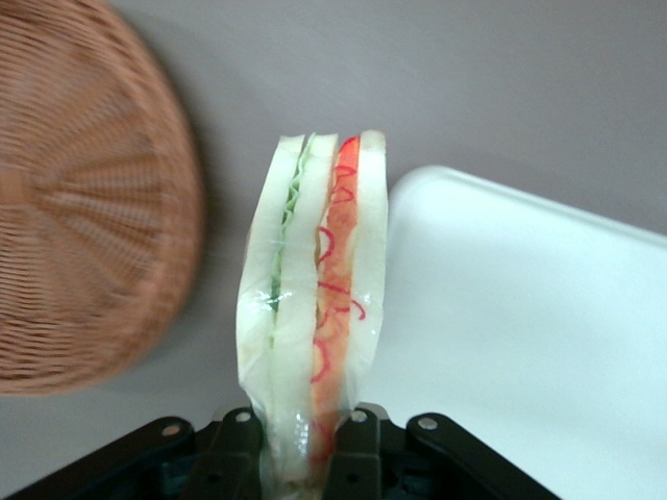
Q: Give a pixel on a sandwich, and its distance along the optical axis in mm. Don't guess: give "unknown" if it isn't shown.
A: (313, 302), 117 millimeters
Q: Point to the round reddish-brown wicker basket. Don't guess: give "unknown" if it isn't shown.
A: (83, 208)
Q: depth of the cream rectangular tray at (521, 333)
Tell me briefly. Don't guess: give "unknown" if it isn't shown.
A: Roughly 315 millimeters from the viewpoint.
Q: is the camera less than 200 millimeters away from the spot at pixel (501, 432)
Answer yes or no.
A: no
